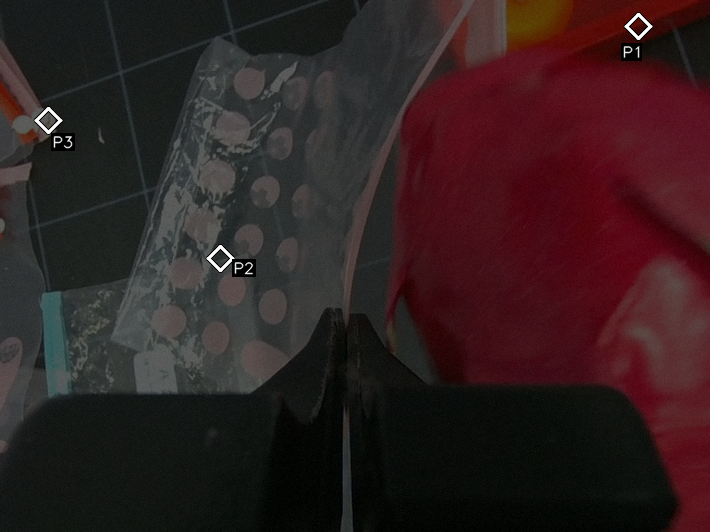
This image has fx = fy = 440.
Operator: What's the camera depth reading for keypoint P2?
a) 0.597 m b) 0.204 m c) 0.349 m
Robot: c
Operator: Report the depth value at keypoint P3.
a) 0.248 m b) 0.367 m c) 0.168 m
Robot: b
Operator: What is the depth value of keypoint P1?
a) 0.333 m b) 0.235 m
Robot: b
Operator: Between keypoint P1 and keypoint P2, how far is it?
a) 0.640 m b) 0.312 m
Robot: b
